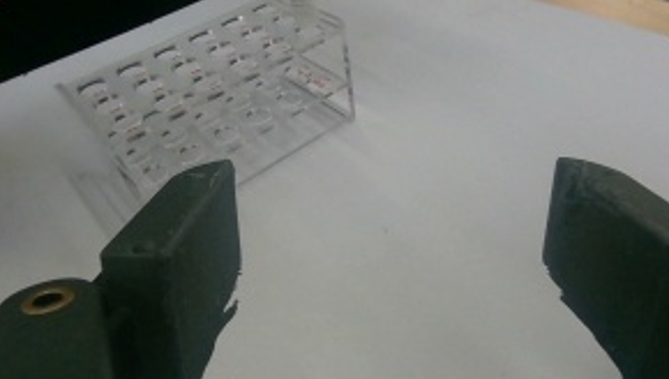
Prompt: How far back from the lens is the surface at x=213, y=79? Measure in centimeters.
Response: 28.8 cm

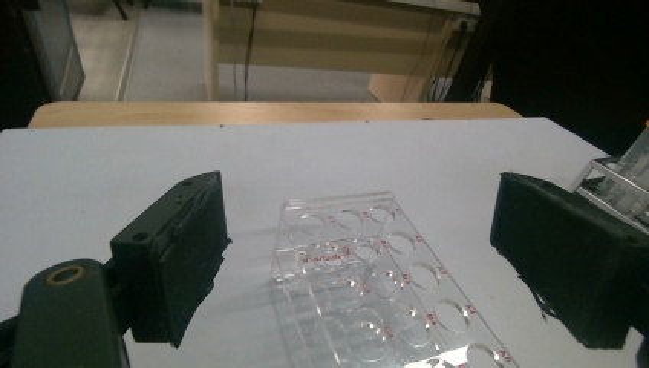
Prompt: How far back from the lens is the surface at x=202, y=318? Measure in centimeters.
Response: 20.9 cm

